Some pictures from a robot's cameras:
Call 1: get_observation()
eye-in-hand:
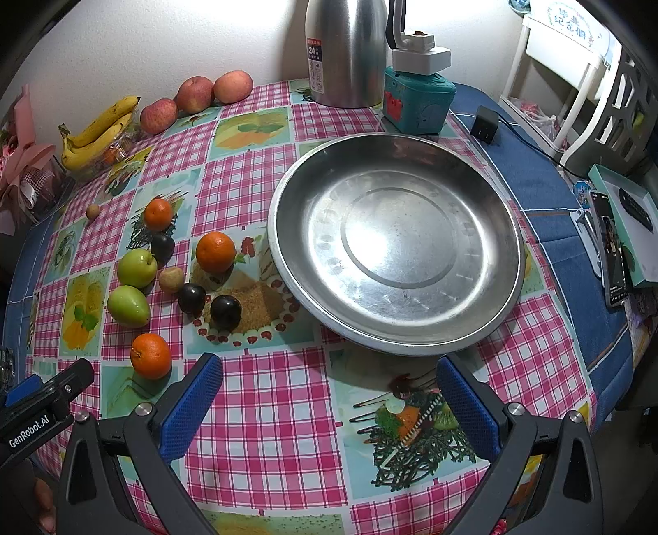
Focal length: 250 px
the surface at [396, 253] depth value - 22 cm
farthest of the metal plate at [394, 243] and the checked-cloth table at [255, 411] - The metal plate
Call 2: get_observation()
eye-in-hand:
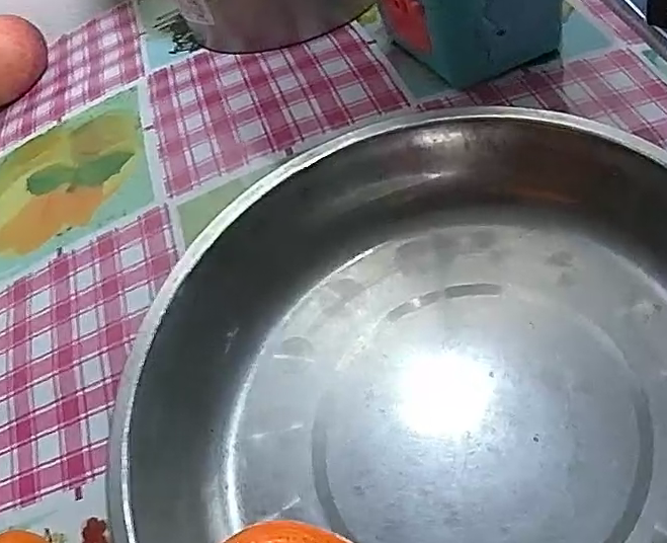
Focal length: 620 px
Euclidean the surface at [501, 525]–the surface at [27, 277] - 25 cm
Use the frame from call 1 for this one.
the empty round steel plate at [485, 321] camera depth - 16 cm
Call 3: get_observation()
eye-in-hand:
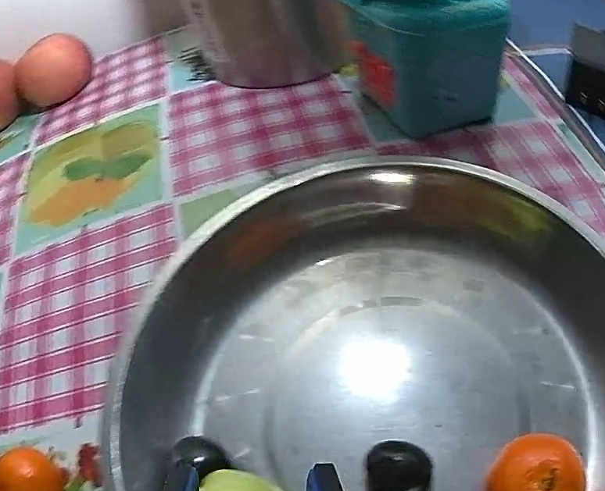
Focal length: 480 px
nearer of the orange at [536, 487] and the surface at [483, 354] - The orange at [536, 487]
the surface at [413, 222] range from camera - 23 cm
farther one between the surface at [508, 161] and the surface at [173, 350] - The surface at [508, 161]
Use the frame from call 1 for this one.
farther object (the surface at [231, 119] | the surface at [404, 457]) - The surface at [231, 119]
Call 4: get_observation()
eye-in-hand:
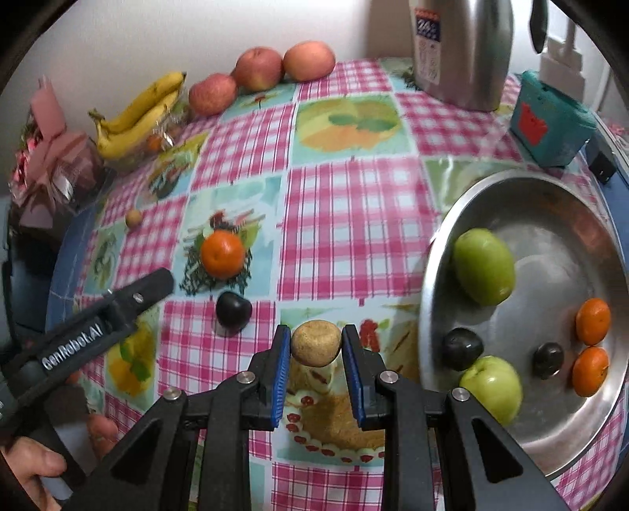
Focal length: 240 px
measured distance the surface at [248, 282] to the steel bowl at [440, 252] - 14 cm
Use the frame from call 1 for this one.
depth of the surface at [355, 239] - 23 cm
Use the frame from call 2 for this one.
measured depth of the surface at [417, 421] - 20 cm
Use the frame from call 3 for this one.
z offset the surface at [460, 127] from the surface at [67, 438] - 9 cm
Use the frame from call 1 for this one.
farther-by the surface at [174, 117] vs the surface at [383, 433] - 19 cm
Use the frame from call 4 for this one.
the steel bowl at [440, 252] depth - 12 cm
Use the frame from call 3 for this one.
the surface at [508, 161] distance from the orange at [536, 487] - 19 cm
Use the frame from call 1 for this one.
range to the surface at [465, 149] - 28 cm
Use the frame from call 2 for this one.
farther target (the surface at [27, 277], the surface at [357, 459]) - The surface at [27, 277]
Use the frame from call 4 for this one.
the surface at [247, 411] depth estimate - 7 cm
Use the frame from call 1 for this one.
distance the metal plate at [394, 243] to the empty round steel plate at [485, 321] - 11 cm
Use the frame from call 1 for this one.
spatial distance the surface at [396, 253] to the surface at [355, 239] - 4 cm
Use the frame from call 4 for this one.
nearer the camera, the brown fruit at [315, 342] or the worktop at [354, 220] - The brown fruit
